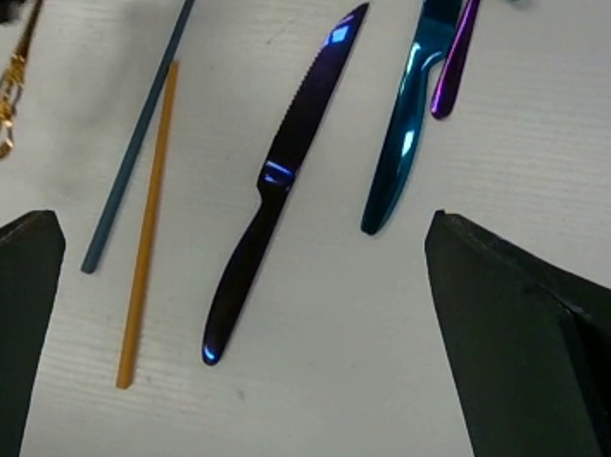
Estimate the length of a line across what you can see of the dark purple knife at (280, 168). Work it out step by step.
Actual size: about 20.3 cm
Opposite edges: (202, 357), (345, 15)
Apparent size = sqrt((345 - 202)^2 + (357 - 15)^2) = 371 px
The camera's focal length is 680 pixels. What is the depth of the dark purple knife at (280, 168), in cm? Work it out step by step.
Depth = focal length * actual size / apparent size = 680 * 20.3 / 371 = 37.2 cm
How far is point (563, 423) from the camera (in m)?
0.083
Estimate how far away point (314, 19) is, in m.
0.376
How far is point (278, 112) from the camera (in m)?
0.376
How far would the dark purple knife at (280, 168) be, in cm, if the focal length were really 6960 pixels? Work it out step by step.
Depth = focal length * actual size / apparent size = 6960 * 20.3 / 371 = 380.8 cm
